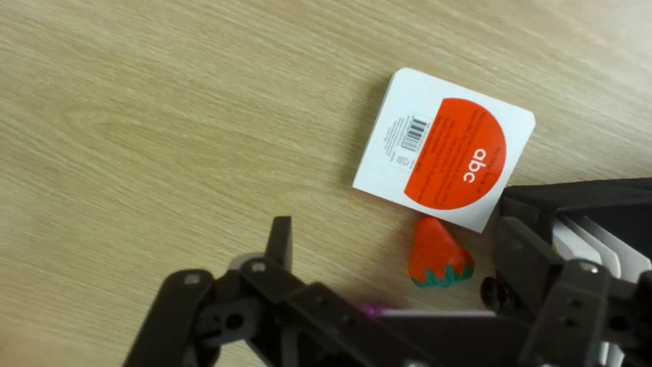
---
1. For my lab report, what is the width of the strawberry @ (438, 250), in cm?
4.2
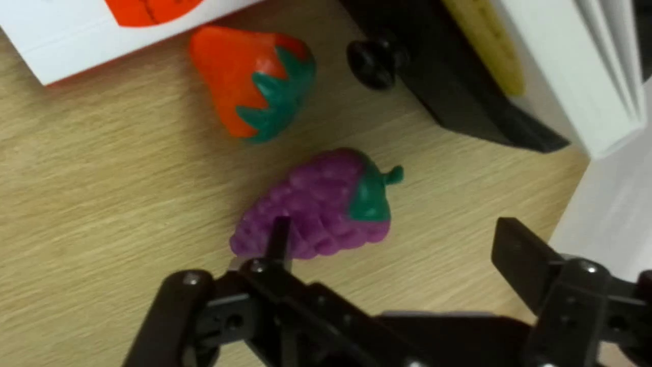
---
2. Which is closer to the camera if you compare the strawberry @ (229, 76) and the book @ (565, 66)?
book
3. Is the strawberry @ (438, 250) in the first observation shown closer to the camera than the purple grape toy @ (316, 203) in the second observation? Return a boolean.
False
